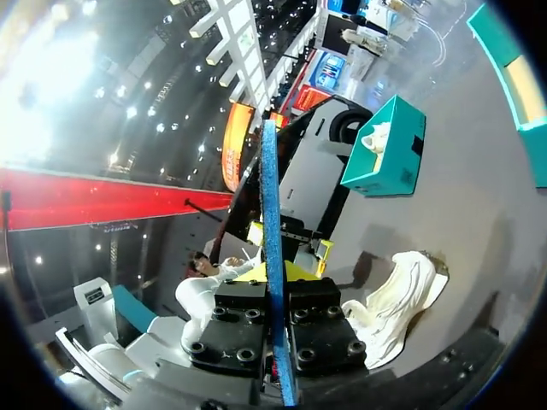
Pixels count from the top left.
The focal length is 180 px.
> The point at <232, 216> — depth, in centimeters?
About 288.1 cm.
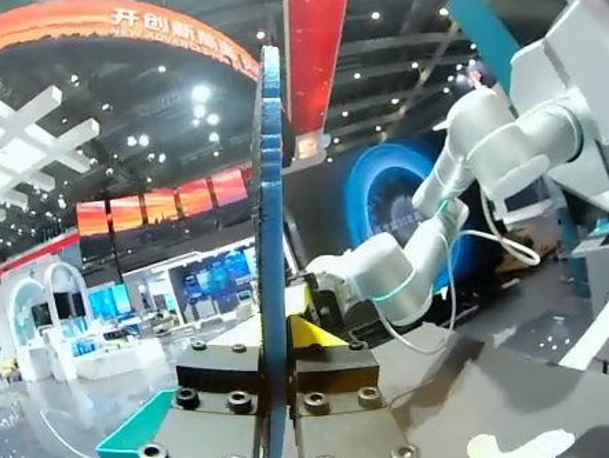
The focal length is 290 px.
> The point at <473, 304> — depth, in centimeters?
About 279.4 cm.
